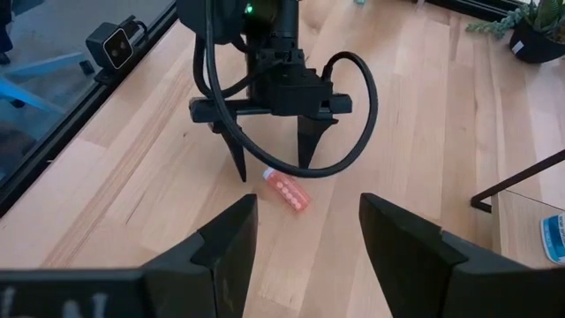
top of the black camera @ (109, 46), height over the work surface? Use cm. 5.7 cm.
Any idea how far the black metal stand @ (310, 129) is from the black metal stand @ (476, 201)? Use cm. 24.1 cm.
